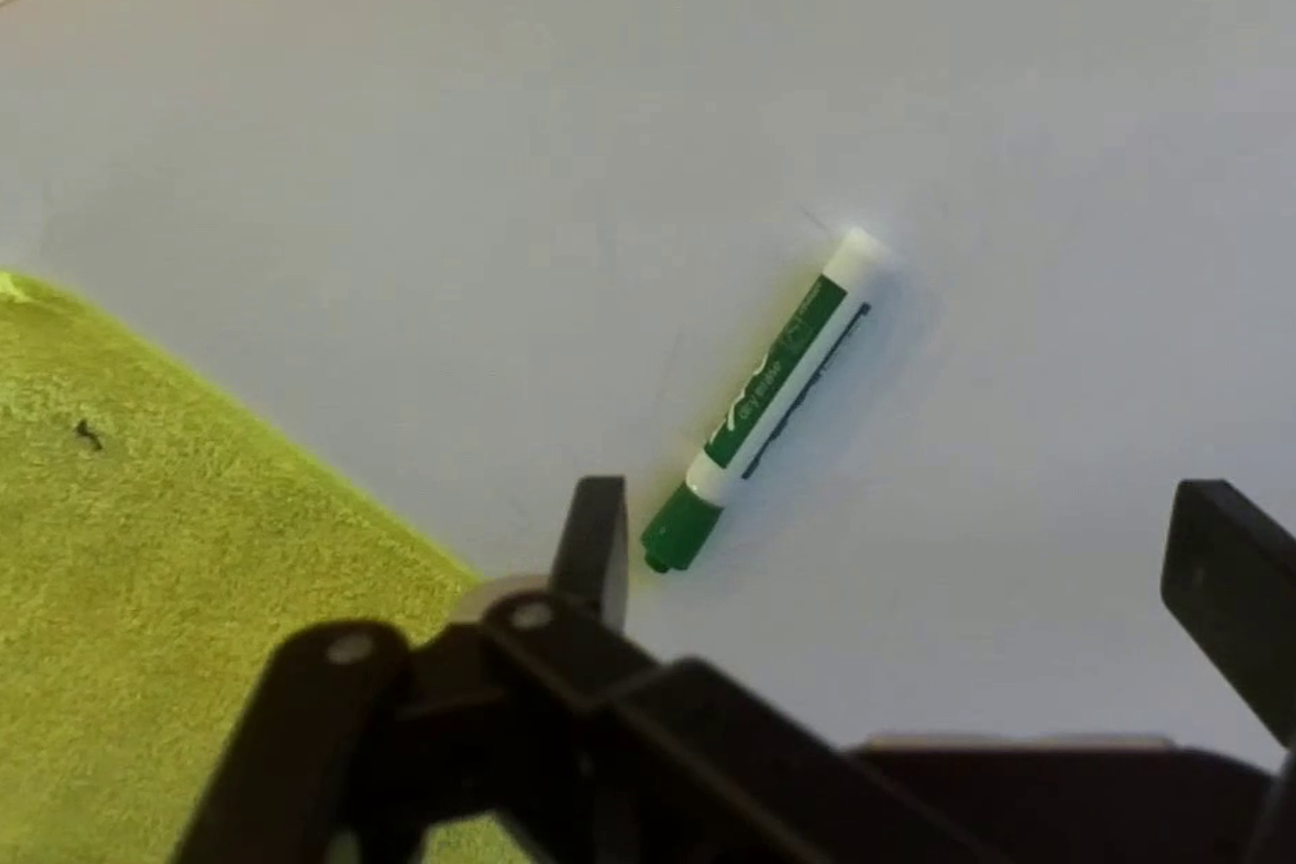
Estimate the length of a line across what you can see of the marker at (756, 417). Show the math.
True size ≈ 12.2 cm
Endpoints: (652, 567), (878, 243)
Size in pixels = √((878 - 652)² + (567 - 243)²) = 395 px
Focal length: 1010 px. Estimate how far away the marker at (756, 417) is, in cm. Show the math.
Distance from the camera = focal length · true size / size in pixels = 1010 · 12.2 / 395 = 31.2 cm
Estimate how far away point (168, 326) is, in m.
0.292
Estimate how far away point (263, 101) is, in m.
0.277
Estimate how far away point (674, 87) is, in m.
0.287
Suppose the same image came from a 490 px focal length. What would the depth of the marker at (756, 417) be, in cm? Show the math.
Distance from the camera = focal length · true size / size in pixels = 490 · 12.2 / 395 = 15.1 cm
